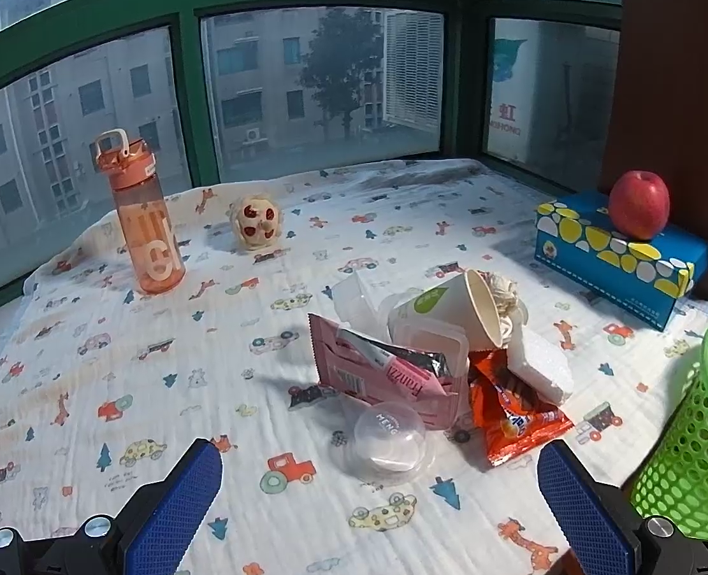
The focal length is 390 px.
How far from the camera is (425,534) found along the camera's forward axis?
223 mm

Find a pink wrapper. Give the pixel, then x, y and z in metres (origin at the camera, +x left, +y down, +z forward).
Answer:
(378, 377), at (-0.018, 0.066, 0.286)

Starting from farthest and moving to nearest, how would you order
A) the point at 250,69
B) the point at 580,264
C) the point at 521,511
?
the point at 250,69, the point at 580,264, the point at 521,511

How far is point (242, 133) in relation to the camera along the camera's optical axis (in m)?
0.718

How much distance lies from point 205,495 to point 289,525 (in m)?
0.180

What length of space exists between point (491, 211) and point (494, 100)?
63.1 cm

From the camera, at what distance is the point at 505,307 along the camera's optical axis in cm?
37.3

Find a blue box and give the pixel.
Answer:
(614, 256)

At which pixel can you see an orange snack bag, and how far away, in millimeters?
(515, 415), 265 millimeters

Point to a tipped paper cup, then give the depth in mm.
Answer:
[461, 313], 294 mm

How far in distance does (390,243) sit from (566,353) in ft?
1.003

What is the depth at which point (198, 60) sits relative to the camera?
589mm

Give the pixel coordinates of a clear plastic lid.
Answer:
(387, 447)

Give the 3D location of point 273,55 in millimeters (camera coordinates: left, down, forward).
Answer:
(162, -457, 661)

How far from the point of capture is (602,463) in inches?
9.60

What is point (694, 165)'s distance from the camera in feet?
1.221

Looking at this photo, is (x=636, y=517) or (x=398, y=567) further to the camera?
(x=398, y=567)

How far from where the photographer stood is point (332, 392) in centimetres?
34.5

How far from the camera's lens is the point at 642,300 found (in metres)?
0.381

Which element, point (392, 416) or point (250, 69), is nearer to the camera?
point (392, 416)

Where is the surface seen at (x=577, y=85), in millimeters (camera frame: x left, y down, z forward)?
(-683, -668, 983)

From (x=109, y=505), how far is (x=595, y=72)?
1.543 metres

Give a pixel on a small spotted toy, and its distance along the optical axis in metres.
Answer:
(258, 221), 0.558 metres
